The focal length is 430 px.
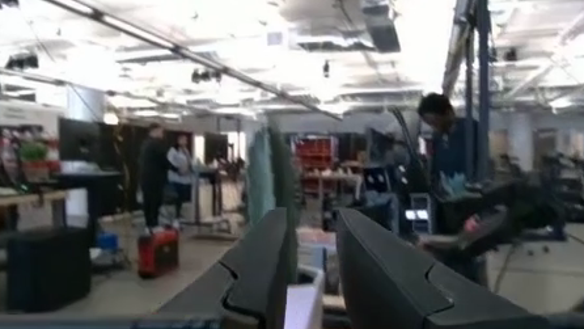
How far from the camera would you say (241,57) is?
515.7 cm

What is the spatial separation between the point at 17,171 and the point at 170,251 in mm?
1530

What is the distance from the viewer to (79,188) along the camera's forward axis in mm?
4049

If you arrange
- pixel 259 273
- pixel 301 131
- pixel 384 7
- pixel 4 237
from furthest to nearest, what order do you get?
pixel 301 131 → pixel 384 7 → pixel 4 237 → pixel 259 273

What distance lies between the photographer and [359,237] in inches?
3.40

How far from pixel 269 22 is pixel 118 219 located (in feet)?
8.648

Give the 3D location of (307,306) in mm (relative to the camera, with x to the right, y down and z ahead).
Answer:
(20, 190, 575)

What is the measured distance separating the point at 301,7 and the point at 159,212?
270.9cm

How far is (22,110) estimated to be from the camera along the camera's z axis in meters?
4.492

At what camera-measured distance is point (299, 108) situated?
5479 mm

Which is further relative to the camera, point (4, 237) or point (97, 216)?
point (97, 216)

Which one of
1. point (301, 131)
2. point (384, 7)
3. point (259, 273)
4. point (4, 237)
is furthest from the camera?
point (301, 131)

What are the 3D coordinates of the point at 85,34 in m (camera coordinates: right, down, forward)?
(-2.274, -1.428, 4.553)

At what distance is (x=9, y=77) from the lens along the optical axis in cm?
441.4

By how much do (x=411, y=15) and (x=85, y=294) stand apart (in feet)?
12.877

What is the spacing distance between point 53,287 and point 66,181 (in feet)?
3.959

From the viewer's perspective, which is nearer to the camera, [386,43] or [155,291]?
[155,291]

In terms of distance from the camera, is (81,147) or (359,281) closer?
(359,281)

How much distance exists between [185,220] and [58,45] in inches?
98.89

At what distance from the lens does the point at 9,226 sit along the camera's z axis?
340.8 cm

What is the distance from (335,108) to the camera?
538.9 cm

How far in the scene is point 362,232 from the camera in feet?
0.293

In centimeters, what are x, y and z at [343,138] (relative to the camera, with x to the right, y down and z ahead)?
(61.7, -31.6, 512.5)
